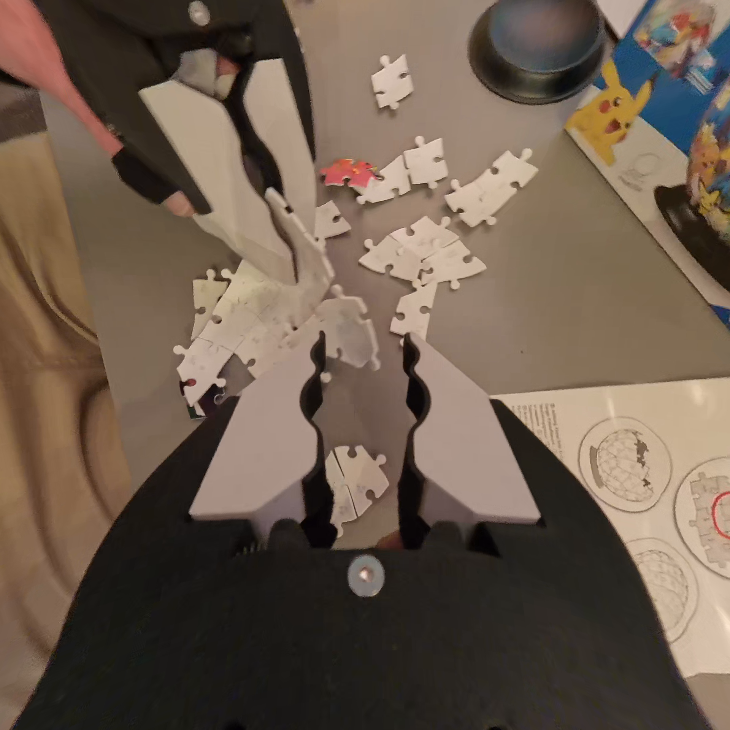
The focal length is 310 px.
From the viewpoint of this photo, the spot at pixel (656, 592) is 161 mm away.
In this image, the depth of the spot at pixel (457, 19) is roughly 222 mm.
The direct distance between the spot at pixel (255, 358) and the spot at pixel (409, 273) works out to 112 mm.
Between the spot at pixel (545, 59) and the spot at pixel (457, 19), the distance is 75 mm.
The depth at the spot at pixel (255, 358) is 196 mm.
The spot at pixel (702, 457) appears at a camera distance of 171 mm.
The 3D distance between the spot at pixel (656, 592) and the spot at pixel (503, 152) comes to 273 mm.
Looking through the camera, the spot at pixel (503, 152) is about 206 mm away.
